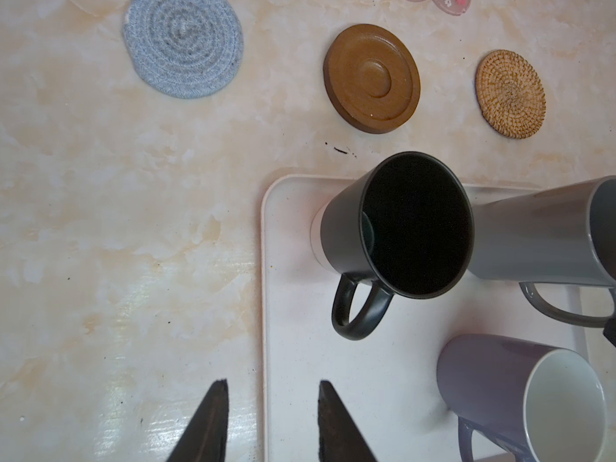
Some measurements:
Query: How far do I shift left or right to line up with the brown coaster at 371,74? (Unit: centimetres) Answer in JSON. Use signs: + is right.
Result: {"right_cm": 11.0}
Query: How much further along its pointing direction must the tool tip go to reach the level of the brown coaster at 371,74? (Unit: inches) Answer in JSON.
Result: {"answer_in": 11.3}
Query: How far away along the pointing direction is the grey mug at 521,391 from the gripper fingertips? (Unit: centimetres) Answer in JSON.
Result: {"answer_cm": 8.0}
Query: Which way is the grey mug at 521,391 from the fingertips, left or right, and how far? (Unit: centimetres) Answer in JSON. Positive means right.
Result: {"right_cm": 18.5}
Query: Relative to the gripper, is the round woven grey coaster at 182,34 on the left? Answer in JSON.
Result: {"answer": true}
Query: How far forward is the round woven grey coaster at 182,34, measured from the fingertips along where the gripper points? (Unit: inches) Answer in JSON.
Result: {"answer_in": 9.9}
